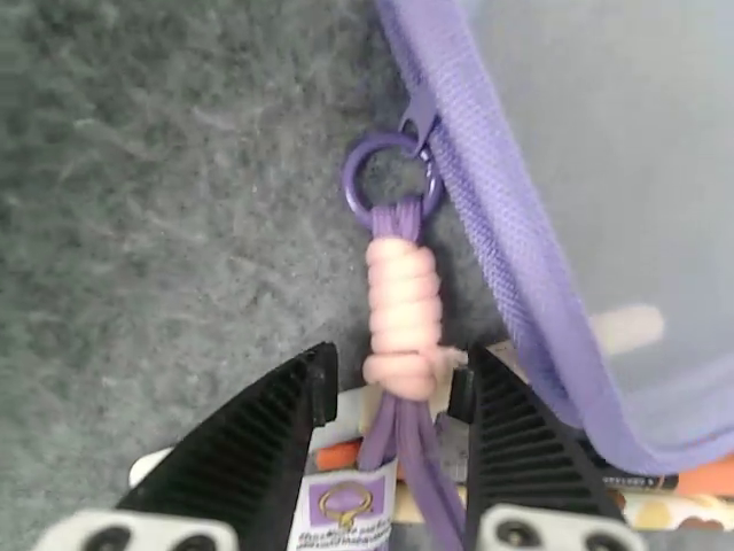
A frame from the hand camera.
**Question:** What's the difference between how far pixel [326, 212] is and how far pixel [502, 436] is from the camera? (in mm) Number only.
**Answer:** 33

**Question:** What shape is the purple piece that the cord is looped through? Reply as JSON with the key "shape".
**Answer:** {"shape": "ring"}

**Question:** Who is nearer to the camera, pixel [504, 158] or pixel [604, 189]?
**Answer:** pixel [504, 158]

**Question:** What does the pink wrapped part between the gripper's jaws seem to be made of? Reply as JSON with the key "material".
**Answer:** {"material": "cord"}

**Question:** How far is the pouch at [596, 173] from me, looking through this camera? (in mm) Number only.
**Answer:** 135

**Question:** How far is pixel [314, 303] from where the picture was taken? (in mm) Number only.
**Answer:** 137

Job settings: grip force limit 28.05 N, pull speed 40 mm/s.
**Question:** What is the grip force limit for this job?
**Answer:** The grip force limit is 28.05 N.

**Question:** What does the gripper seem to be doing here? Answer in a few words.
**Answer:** Grasping a corded zipper pull

